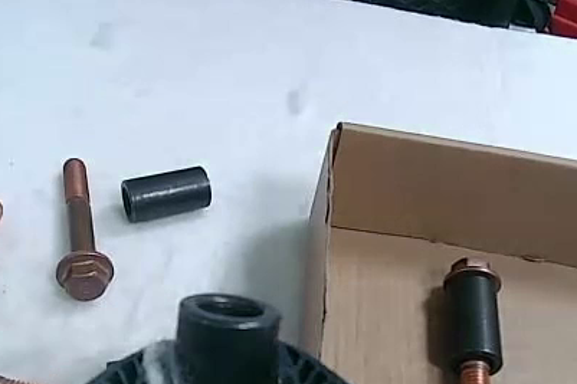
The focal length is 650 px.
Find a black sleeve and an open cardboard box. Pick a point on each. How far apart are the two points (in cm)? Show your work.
Black sleeve: pixel (164, 194), depth ≈ 26.5 cm
Open cardboard box: pixel (492, 181), depth ≈ 25.3 cm
Difference in the image plane ≈ 12.9 cm
Depth difference = 26.5 − 25.3 = 1.2 cm
Straight-line distance = √(difference in the image plane² + depth difference²) = √(12.9² + 1.2²) = 13.0 cm
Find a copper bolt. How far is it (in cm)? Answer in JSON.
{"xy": [78, 225], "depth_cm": 25.5}
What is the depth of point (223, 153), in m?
0.315
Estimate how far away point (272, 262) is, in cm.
26.8
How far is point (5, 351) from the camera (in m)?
0.224
